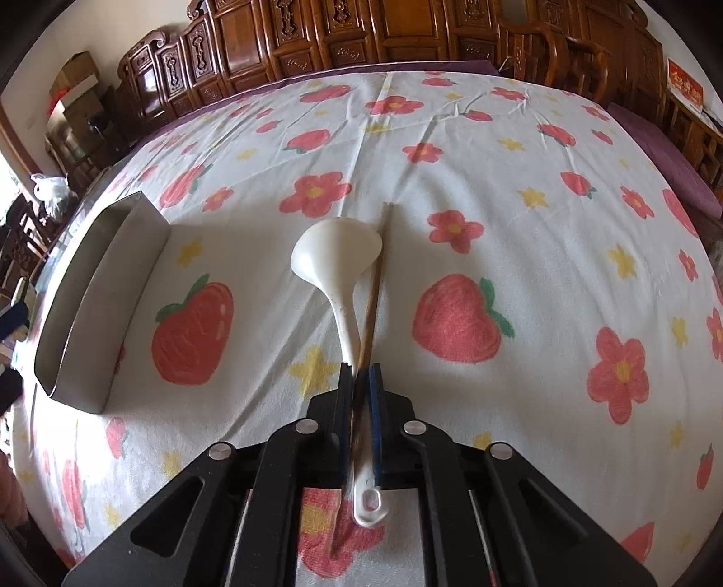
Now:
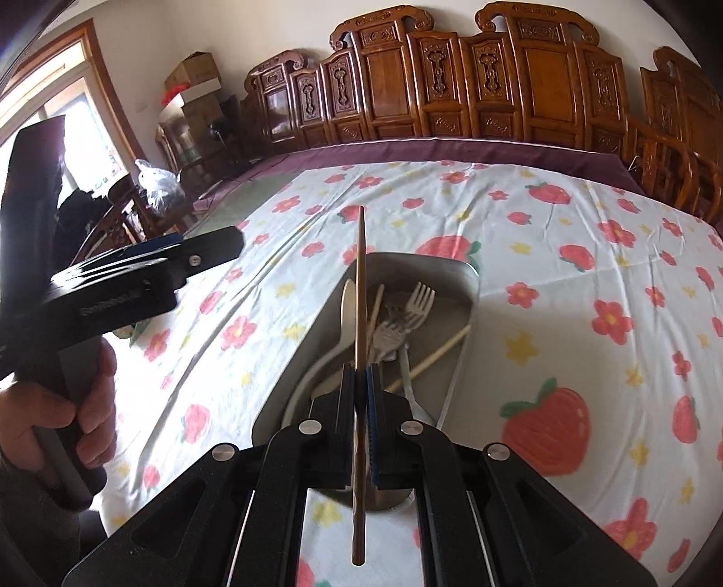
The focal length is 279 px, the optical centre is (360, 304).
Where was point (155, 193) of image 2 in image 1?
[51, 202]
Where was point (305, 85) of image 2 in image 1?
[168, 60]
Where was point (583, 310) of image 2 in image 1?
[278, 192]
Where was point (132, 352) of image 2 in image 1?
[27, 348]
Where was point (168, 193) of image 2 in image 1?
[61, 198]
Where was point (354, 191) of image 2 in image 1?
[160, 153]
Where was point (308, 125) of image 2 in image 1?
[174, 97]
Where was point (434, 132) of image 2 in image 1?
[287, 74]
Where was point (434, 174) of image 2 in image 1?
[225, 114]
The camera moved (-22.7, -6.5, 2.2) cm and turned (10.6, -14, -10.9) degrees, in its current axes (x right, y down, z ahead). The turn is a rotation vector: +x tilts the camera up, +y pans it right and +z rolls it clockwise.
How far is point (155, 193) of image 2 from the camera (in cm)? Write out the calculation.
Match in image 1: (51, 202)
Lens distortion: too large to triangulate
Depth by eye ≈ 132.0 cm
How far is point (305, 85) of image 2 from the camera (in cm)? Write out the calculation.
Match in image 1: (168, 60)
Lens distortion: too large to triangulate
Depth by eye ≈ 113.4 cm
